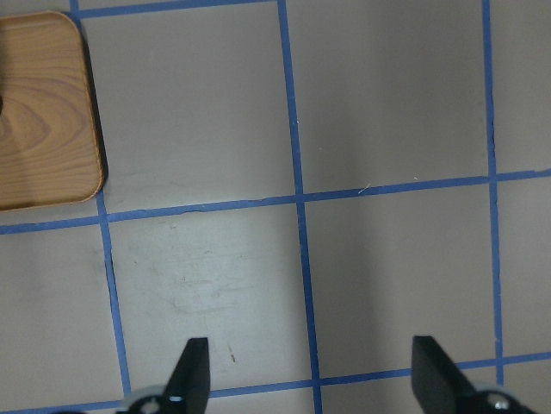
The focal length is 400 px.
**Estimate the camera's range to the point at [70, 266]. Answer in cm. Tell me briefly.**
About 49.0 centimetres.

**Depth to the point at [201, 380], please. Answer in cm. Tell me briefly.**
13.5 centimetres from the camera.

**Give the 3D distance separating the point at [337, 355] and the point at [380, 311]. Answer in cm. Tell me briefly.**
Straight line: 7.8 centimetres.

**Please determine how far apart the point at [141, 265] and the point at [201, 380] are. Answer in cm. Tell me briefly.**
They're about 38.5 centimetres apart.

